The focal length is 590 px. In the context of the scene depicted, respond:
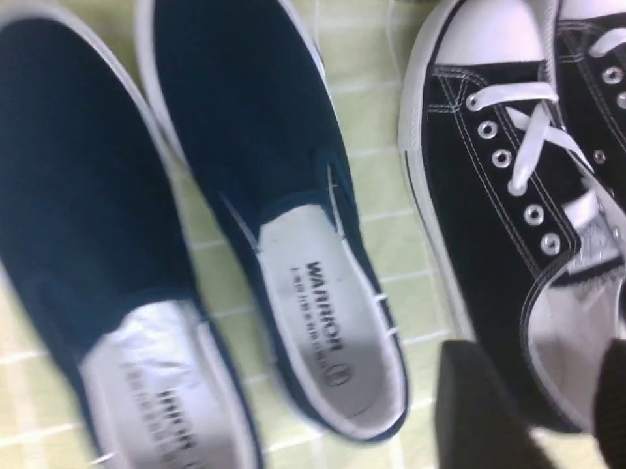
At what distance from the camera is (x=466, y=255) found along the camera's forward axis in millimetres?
331

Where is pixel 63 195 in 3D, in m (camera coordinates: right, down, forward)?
(-0.109, -0.017, 0.258)

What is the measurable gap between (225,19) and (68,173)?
4.16 inches

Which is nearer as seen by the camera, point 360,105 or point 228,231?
point 228,231

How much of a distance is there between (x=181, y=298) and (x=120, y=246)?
3.4cm

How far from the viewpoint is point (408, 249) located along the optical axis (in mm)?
373

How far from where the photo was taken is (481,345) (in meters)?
0.333

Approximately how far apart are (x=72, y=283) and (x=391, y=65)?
0.233 meters

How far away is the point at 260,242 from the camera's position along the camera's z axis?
27.1 cm

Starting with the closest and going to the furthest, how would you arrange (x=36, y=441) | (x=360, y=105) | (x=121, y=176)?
(x=121, y=176) < (x=36, y=441) < (x=360, y=105)

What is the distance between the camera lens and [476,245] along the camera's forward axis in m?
0.325

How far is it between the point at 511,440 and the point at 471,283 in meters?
0.253

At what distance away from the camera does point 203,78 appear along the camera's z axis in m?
0.284

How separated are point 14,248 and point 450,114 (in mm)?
233

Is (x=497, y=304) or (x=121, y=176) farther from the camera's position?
(x=497, y=304)

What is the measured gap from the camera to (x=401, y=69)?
1.234 ft

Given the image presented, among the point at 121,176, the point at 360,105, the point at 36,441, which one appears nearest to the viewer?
the point at 121,176

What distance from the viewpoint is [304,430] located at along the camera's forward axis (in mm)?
345

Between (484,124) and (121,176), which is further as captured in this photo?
(484,124)

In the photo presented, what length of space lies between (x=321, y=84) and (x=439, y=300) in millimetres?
160

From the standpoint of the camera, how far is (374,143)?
1.212 feet

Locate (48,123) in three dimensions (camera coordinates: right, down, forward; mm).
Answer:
(-118, -50, 265)

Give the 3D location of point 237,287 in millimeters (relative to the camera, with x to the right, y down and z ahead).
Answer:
(-44, 31, 340)
